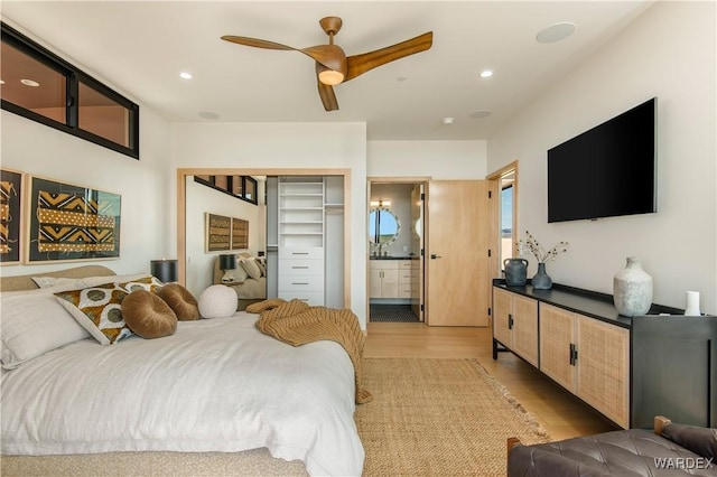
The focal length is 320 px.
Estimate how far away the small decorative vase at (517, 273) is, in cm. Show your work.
Edges: (516, 257), (516, 286)
Real size: about 28.3 cm
Size in pixels = 286 - 257 = 29 px
Distance = focal length * real size / size in pixels = 320 * 28.3 / 29 = 312.3 cm
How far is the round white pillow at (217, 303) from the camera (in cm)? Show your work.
Edges: (197, 301), (238, 301)
Real size: about 31.0 cm
Size in pixels = 238 - 197 = 41 px
Distance = focal length * real size / size in pixels = 320 * 31.0 / 41 = 242.0 cm
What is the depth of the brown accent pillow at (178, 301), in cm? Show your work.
Edges: (166, 284), (196, 320)
Real size: about 34.8 cm
Size in pixels = sqrt((196 - 166)^2 + (320 - 284)^2) = 47 px
Distance = focal length * real size / size in pixels = 320 * 34.8 / 47 = 236.9 cm
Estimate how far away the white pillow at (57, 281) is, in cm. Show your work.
Edges: (32, 280), (78, 278)
Real size: about 31.8 cm
Size in pixels = sqrt((78 - 32)^2 + (280 - 278)^2) = 46 px
Distance = focal length * real size / size in pixels = 320 * 31.8 / 46 = 221.2 cm
